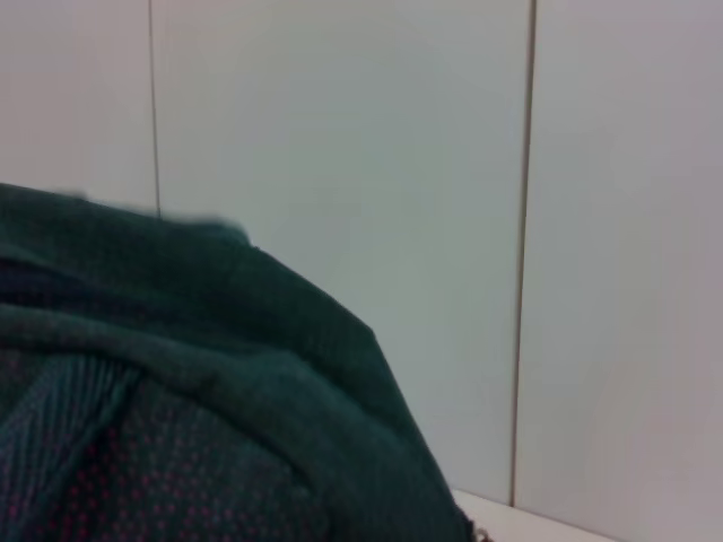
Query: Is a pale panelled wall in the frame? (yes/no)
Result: Yes
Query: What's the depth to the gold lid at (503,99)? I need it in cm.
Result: I'd need a view that shows the gold lid, and this one doesn't.
